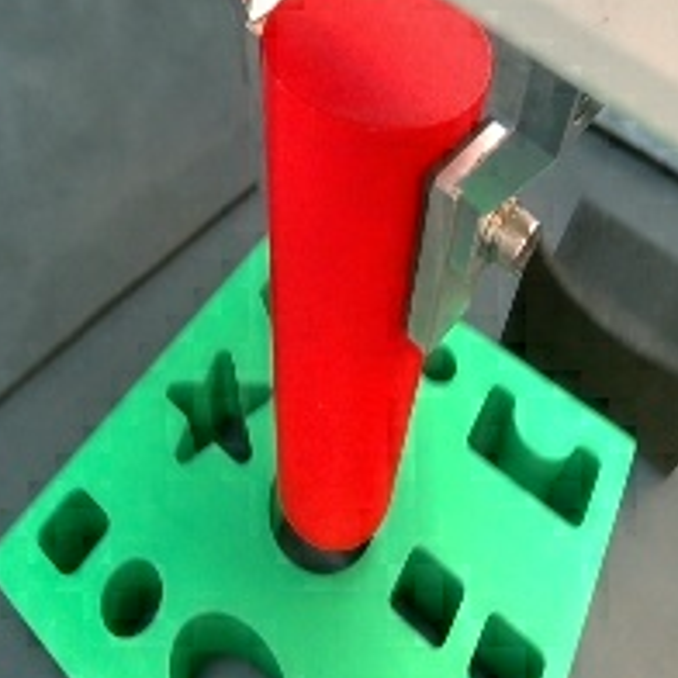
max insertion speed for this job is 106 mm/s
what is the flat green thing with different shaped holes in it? a shape-sorting board
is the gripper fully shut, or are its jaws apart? open, around a red cylinder
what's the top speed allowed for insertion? 106 mm/s
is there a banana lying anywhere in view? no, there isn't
Estimate depth: the board at (496,551). Give it in cm. Approx. 25.3 cm.
